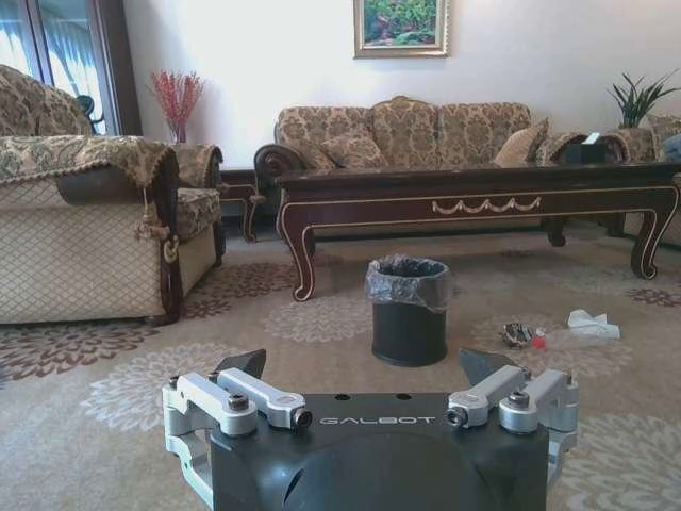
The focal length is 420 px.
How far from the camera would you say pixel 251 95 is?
3.550m

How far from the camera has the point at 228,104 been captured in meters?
3.556

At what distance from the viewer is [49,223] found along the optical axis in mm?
1416

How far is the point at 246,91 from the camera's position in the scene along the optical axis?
11.614 ft

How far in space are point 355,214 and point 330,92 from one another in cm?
226.1

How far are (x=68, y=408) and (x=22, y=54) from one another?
3173 mm

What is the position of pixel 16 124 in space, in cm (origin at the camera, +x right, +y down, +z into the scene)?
(-127.3, -54.0, 162.9)

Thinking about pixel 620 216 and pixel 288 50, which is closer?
pixel 620 216

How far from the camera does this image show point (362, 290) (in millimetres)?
1911

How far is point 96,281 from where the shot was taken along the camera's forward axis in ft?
4.858

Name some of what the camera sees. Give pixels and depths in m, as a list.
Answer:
- crumpled white paper wad (593, 325): 1.369 m
- dark-and-yellow wrapper (518, 335): 1.303 m
- tiny red scrap (540, 339): 1.263 m

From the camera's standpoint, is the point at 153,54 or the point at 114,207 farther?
the point at 153,54

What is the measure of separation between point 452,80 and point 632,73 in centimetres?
163.0

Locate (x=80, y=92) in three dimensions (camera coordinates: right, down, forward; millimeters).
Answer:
(-1963, -1275, 3125)

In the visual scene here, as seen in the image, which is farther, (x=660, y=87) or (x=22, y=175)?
(x=660, y=87)

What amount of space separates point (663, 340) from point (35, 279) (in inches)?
82.45

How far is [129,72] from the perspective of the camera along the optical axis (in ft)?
10.949

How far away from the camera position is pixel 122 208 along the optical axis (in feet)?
4.668
